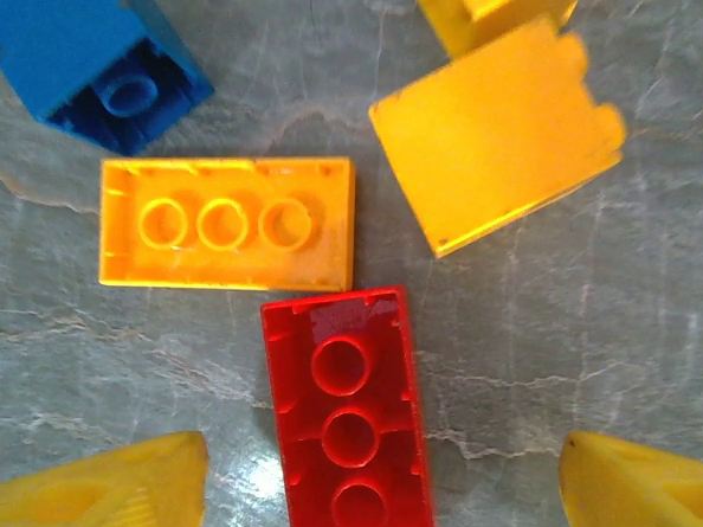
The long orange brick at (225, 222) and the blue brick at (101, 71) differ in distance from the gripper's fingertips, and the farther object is the blue brick.
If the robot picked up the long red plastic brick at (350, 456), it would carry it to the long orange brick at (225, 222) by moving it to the left in the frame.
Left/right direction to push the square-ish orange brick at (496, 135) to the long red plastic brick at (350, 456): left.
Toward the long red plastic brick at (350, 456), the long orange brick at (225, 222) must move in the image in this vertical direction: down.
